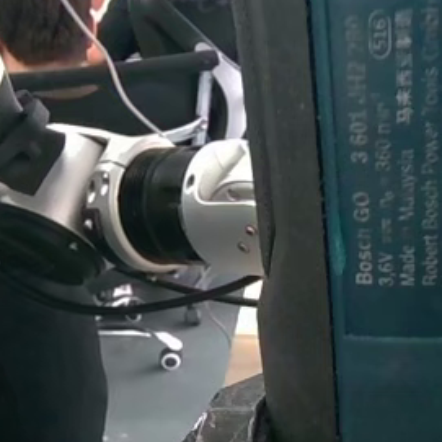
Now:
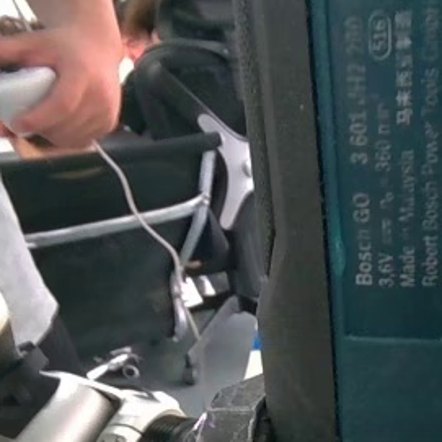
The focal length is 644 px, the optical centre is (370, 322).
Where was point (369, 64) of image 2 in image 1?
moved
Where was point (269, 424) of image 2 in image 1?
on the gripper
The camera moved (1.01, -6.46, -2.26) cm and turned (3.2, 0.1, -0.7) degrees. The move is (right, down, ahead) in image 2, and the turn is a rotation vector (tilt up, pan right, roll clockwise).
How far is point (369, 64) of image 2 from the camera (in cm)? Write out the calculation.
In image 1: it moved, so can't triangulate
Depth by eye ≈ 5.7 cm
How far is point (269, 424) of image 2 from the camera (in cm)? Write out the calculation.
In image 1: it moves with the camera, so can't triangulate
Depth by eye ≈ 7.8 cm
